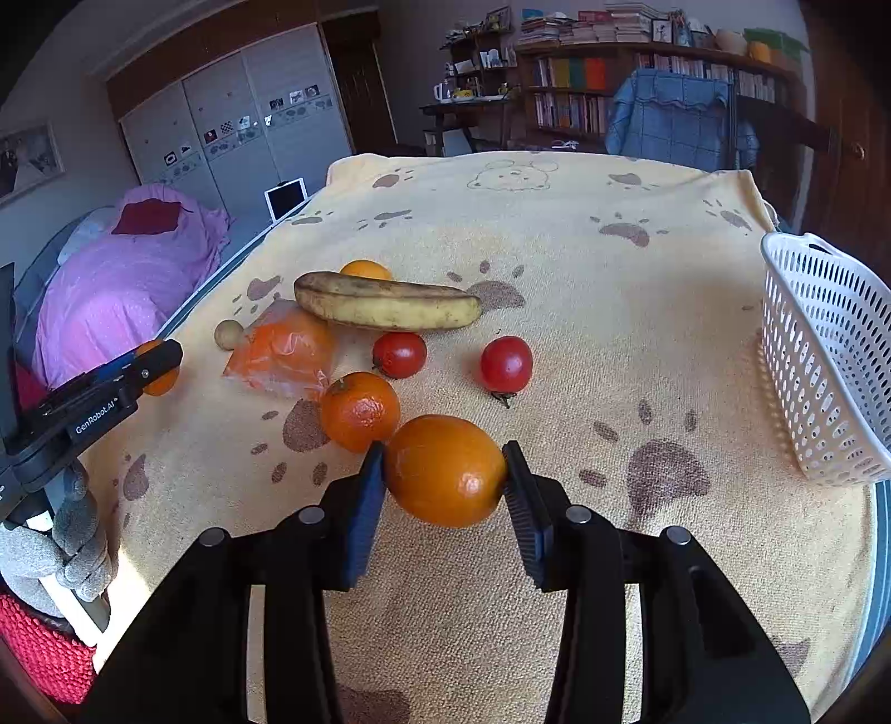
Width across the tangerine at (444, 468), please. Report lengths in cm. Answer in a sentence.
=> My estimate is 3.8 centimetres.
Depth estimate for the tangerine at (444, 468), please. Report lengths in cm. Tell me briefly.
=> Looks like 9.6 centimetres.
